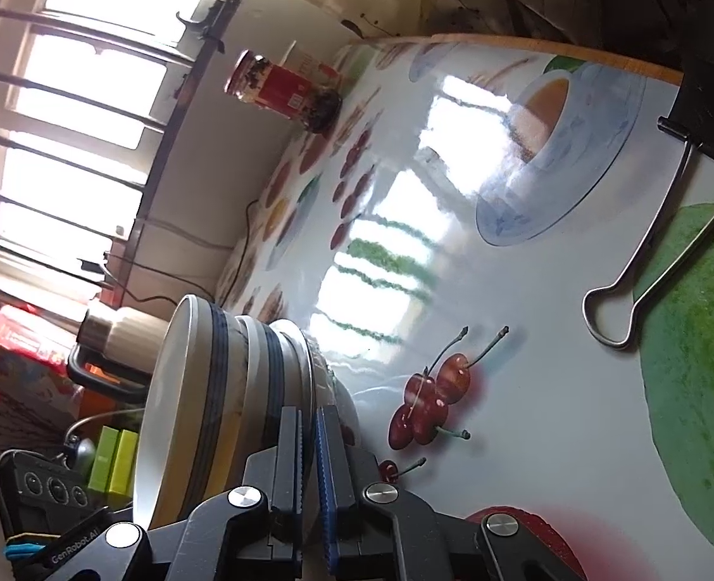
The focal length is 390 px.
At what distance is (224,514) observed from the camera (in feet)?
0.216

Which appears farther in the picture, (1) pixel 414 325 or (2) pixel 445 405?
(1) pixel 414 325

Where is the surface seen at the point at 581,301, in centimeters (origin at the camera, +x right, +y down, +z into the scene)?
(6.8, 0.2, 10.3)

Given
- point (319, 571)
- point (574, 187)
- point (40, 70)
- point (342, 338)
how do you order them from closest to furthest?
point (574, 187) → point (319, 571) → point (342, 338) → point (40, 70)

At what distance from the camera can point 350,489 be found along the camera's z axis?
0.079 m

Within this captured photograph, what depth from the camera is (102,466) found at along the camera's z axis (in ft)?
2.039

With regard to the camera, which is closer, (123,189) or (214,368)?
(214,368)

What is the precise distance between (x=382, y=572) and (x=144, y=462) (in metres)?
0.163

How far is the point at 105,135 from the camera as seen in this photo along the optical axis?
667 mm

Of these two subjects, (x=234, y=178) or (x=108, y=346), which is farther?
(x=234, y=178)

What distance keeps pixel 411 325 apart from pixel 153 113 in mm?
730

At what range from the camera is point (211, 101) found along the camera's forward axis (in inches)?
24.35

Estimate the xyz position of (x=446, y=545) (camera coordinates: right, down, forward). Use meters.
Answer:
(0.019, 0.047, 0.061)

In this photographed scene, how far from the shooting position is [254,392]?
4.91 inches

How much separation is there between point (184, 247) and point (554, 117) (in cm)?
78.3

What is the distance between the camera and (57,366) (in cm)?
70.6

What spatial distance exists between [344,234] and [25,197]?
859 millimetres

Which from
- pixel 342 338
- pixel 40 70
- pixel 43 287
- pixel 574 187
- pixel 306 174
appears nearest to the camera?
pixel 574 187

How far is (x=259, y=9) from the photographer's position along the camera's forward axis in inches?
21.16

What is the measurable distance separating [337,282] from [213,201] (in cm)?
56.4

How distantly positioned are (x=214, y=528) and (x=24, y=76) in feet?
3.289

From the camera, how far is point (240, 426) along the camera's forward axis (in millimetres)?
116

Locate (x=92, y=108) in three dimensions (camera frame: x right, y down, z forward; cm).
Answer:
(-49.9, -37.4, 57.2)
